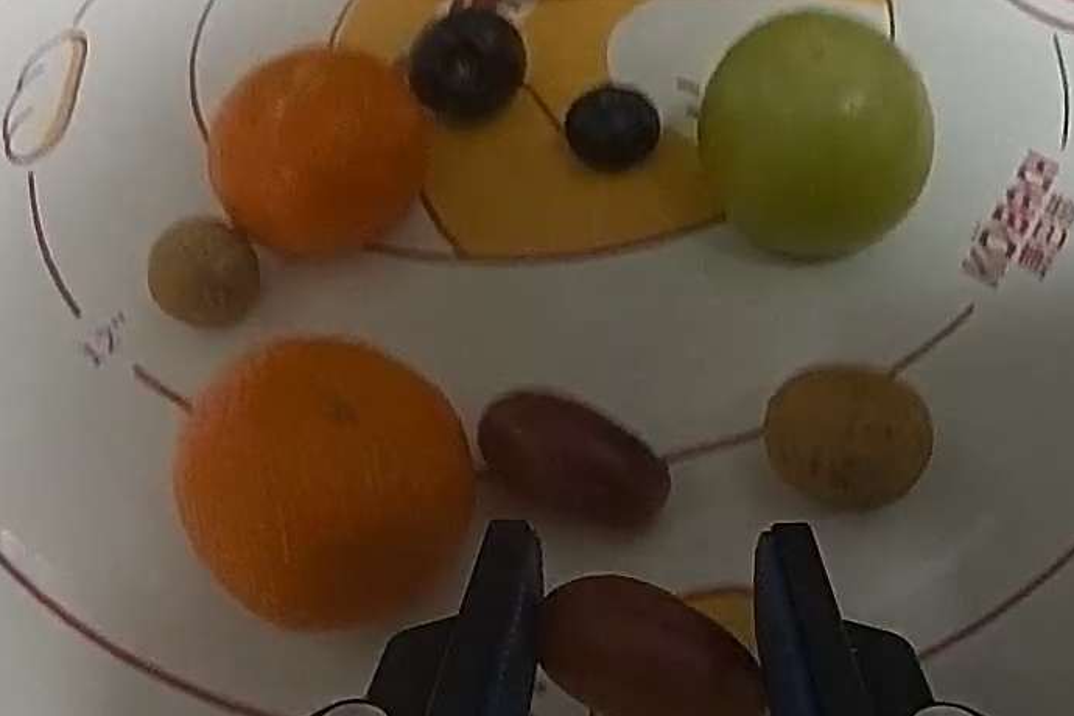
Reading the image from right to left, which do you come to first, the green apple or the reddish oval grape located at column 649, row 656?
the green apple
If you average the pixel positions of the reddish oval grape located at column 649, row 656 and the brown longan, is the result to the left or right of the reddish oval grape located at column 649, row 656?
right
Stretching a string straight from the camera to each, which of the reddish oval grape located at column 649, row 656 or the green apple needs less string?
the reddish oval grape
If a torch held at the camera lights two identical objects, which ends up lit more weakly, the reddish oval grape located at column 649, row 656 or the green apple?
the green apple
